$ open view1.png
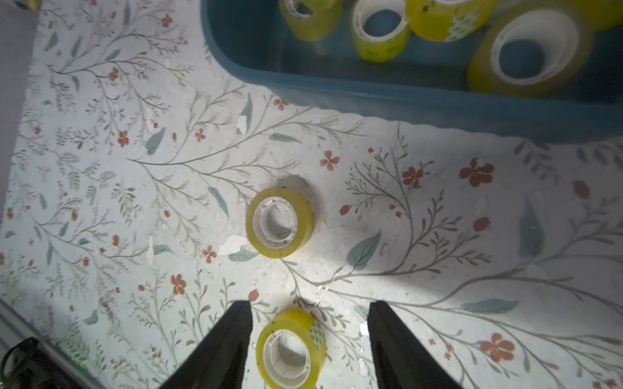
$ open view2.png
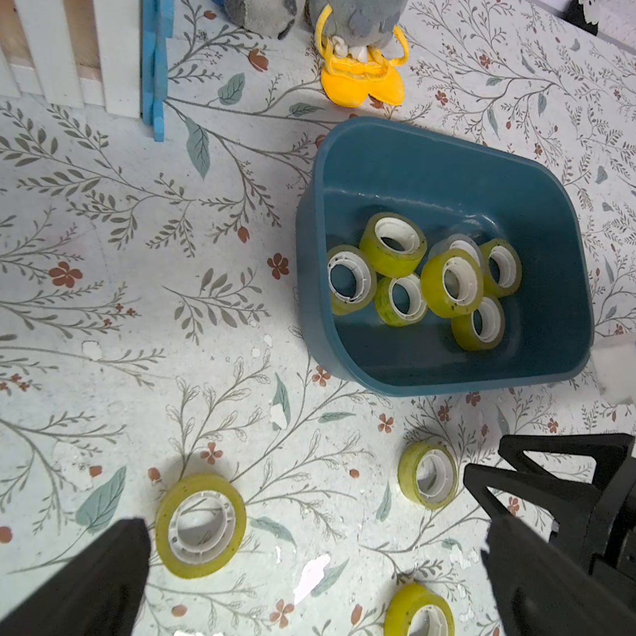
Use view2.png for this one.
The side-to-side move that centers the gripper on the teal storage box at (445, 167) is 3.6 inches to the right.
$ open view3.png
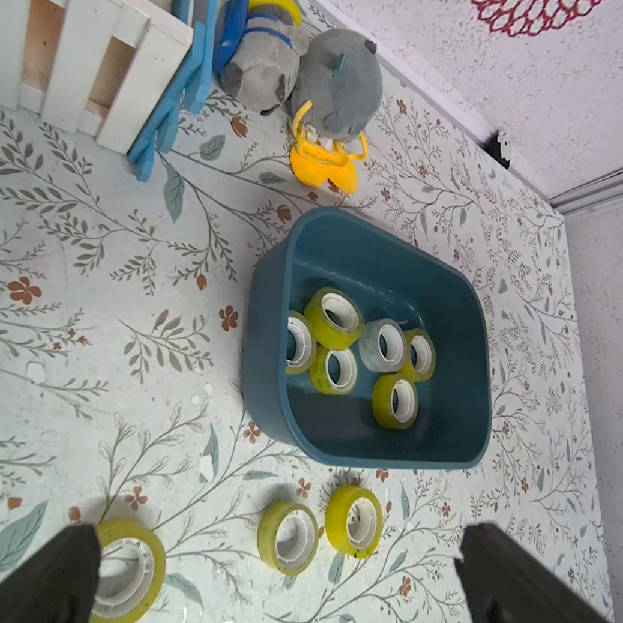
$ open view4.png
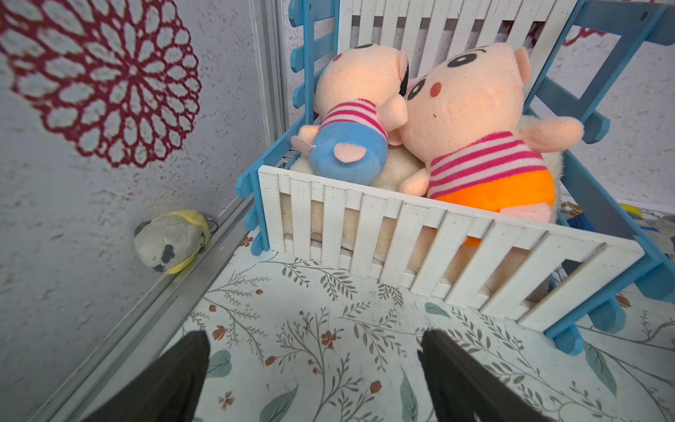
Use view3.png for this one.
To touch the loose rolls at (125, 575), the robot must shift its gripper 3.7 inches to the left, 5.4 inches down and 3.1 inches forward.
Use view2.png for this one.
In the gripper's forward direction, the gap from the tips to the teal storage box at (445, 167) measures 10.1 inches.
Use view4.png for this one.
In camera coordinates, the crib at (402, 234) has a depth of 8.0 inches.
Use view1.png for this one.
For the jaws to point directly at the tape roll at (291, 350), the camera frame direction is down.
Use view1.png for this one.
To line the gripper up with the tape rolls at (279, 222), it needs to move 1.0 inches to the left.
